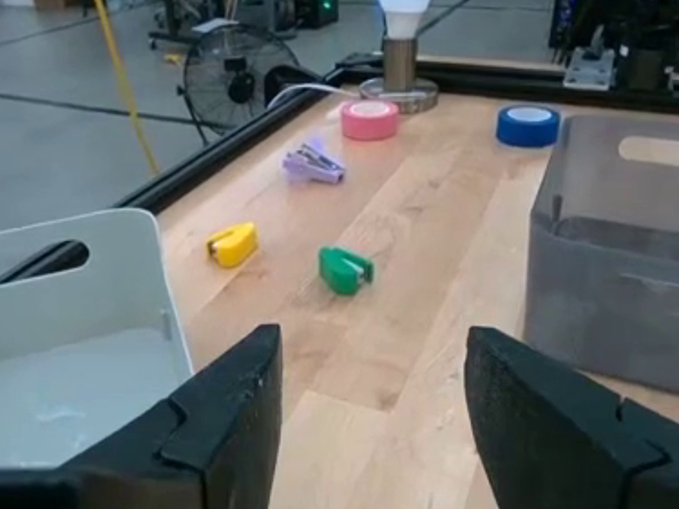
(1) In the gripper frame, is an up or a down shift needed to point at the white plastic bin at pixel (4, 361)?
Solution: down
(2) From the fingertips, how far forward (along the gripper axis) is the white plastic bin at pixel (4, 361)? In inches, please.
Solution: 7.7
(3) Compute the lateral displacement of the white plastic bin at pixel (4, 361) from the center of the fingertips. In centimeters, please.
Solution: 19.1 left
